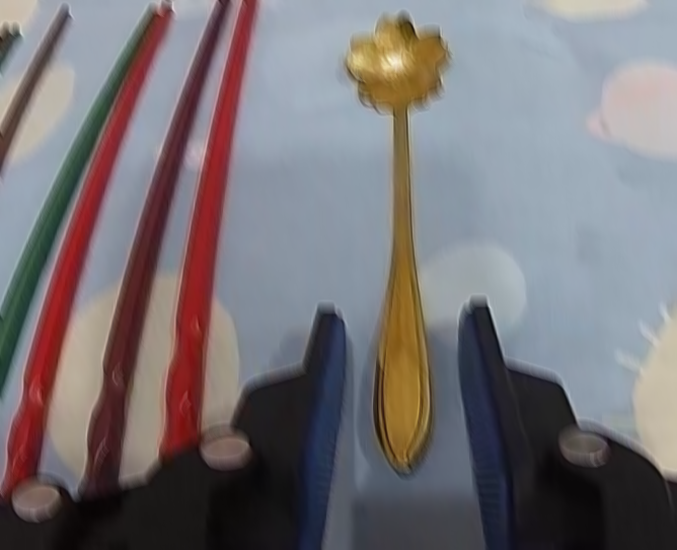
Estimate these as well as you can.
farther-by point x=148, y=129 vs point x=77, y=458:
0.047 m
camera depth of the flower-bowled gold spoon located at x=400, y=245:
0.143 m
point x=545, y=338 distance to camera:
0.125 m
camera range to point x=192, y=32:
0.203 m
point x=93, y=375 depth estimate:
0.145 m
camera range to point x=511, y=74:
0.162 m
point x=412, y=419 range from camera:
0.121 m
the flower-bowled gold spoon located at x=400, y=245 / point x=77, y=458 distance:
0.092 m
